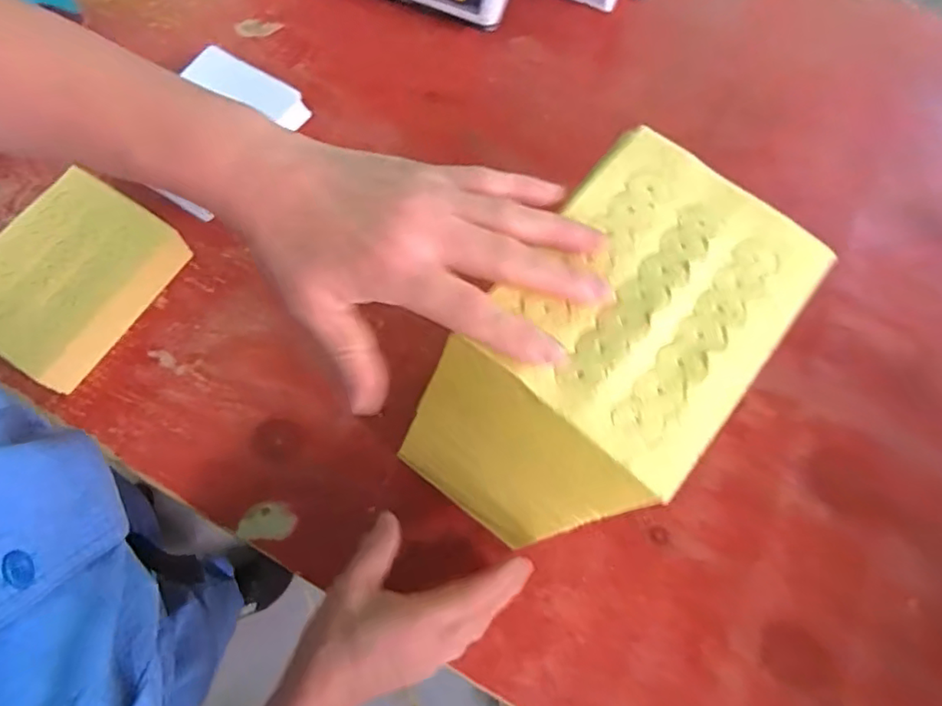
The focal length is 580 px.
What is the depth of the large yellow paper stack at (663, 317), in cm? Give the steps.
Endpoints: (726, 177), (482, 526)
Physical size ≈ 26.8 cm
Size in the image = √((726 − 482)² + (526 − 177)²) = 426 px
Distance = focal length × physical size / size in the image = 580 × 26.8 / 426 = 36.5 cm
